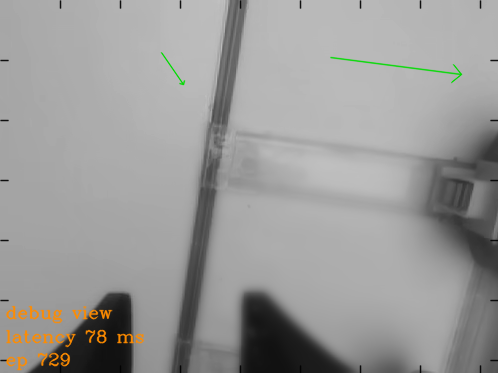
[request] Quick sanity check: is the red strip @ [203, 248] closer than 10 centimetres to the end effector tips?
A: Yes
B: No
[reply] B: No
